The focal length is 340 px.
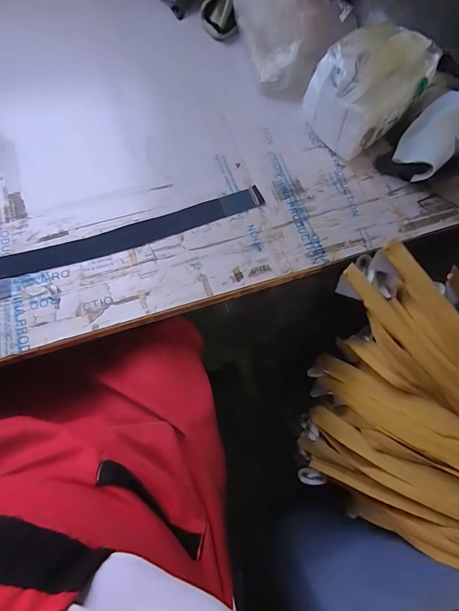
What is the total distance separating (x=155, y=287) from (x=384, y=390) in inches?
14.88

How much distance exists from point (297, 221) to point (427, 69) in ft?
1.09

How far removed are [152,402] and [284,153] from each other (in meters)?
0.47

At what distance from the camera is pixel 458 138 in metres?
0.56

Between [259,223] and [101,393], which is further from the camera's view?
[259,223]

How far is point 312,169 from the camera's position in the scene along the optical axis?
1.971 ft

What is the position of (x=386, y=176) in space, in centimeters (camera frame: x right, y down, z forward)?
(27.0, -22.2, 59.7)

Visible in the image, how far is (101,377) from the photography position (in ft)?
1.69

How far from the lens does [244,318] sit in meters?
0.79

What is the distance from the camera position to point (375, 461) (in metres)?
0.51

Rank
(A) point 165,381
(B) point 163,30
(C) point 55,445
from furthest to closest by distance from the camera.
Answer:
1. (B) point 163,30
2. (A) point 165,381
3. (C) point 55,445

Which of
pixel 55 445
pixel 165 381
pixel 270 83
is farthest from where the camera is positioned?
pixel 270 83

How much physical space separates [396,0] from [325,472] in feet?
3.00

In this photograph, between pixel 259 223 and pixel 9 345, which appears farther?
pixel 259 223

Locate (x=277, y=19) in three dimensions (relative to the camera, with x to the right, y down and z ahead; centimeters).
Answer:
(8.5, -50.1, 61.5)

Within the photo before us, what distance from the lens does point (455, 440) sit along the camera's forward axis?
43.3 cm

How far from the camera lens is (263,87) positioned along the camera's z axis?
65.5 centimetres

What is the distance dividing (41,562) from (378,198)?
2.051 ft

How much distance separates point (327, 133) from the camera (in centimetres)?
58.6

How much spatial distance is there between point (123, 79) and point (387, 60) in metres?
0.59

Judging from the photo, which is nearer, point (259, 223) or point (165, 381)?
point (165, 381)

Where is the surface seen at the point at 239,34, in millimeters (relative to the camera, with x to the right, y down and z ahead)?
(19, -531, 689)

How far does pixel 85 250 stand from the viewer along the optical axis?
52.5 cm
